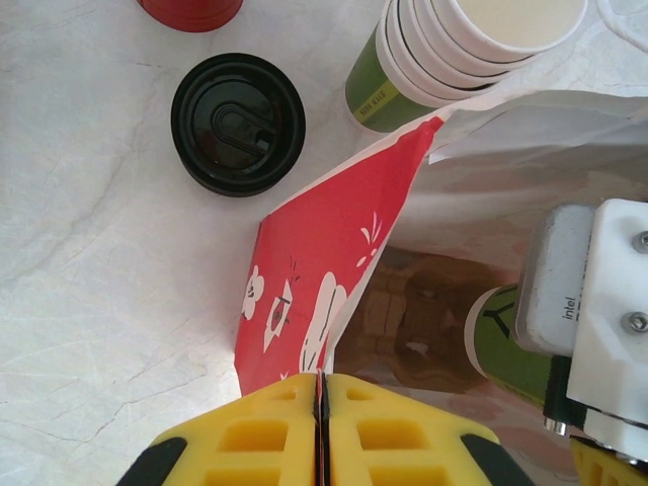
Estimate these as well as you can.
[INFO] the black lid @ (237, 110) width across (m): 0.090
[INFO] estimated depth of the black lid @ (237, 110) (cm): 27.6
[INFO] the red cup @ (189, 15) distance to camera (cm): 29.8
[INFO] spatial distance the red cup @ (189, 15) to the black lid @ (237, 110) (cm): 9.3
